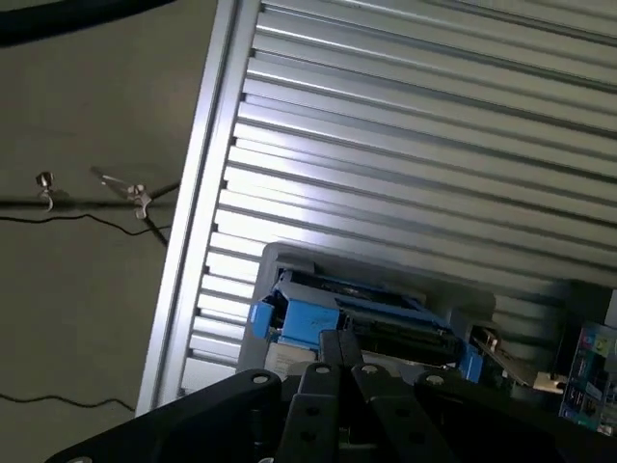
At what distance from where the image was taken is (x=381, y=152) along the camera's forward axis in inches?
13.54

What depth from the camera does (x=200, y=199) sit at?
35.1cm

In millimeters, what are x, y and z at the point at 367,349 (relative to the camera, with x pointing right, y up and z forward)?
(30, -58, 193)

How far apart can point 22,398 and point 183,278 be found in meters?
1.32

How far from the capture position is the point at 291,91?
343 mm

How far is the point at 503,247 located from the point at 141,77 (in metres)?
1.25

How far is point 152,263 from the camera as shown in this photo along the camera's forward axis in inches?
47.44

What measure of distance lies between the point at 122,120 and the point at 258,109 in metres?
1.08

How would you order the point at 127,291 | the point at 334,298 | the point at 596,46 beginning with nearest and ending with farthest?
the point at 334,298 → the point at 596,46 → the point at 127,291

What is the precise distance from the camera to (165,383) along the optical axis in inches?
14.15

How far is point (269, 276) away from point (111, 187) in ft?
3.63

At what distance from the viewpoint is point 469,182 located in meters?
0.34

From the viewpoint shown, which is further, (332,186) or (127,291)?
(127,291)

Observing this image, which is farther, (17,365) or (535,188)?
(17,365)

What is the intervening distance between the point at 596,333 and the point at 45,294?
56.53 inches

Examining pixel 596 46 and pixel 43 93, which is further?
pixel 43 93

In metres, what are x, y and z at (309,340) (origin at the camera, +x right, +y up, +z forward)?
(0.001, -0.052, 0.188)

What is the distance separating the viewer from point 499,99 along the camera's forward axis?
0.34m

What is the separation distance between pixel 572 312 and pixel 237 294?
11.82 inches

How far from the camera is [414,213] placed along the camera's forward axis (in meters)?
0.35

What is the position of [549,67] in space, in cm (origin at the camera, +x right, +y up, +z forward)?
(21.7, 15.2, 33.7)

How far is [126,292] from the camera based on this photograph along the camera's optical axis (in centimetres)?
121.5

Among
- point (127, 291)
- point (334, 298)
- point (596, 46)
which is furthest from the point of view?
point (127, 291)
